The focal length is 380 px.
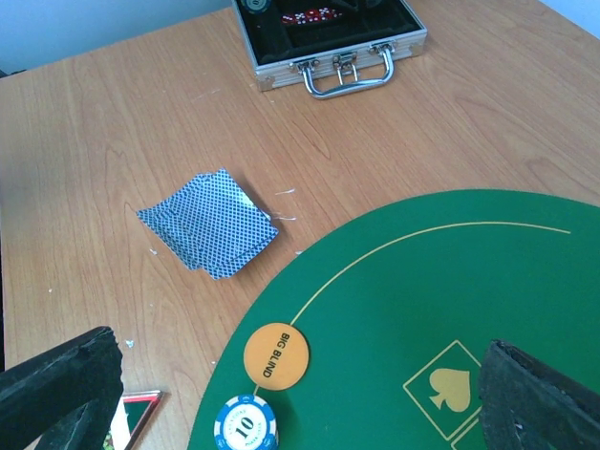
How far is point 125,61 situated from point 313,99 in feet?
0.866

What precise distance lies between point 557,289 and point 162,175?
0.372 m

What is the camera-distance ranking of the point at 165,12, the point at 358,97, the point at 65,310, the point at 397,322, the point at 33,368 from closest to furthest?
the point at 33,368, the point at 397,322, the point at 65,310, the point at 358,97, the point at 165,12

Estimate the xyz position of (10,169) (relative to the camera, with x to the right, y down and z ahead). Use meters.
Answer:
(-0.318, -0.061, 0.402)

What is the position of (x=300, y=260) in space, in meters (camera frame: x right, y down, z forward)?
(0.000, 0.030, 0.323)

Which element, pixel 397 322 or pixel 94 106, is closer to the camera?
pixel 397 322

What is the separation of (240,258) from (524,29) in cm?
46.1

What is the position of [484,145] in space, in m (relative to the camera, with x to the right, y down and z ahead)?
(0.187, -0.080, 0.377)

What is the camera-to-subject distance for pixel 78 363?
0.079 metres

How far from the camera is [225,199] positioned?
0.339 m

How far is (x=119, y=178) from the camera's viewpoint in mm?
386

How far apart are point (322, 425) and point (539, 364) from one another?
0.214 metres

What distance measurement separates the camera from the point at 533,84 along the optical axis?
1.368 feet

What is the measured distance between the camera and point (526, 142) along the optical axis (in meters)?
0.376

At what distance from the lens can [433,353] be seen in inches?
10.93

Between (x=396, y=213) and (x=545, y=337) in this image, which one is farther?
(x=396, y=213)

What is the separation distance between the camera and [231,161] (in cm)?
38.8

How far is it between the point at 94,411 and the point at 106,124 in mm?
417

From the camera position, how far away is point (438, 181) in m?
0.359

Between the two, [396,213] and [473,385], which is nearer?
[473,385]

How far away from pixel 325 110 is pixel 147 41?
0.929ft

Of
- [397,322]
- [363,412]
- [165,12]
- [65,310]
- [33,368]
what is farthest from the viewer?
[165,12]

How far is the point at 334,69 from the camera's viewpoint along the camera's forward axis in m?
0.435
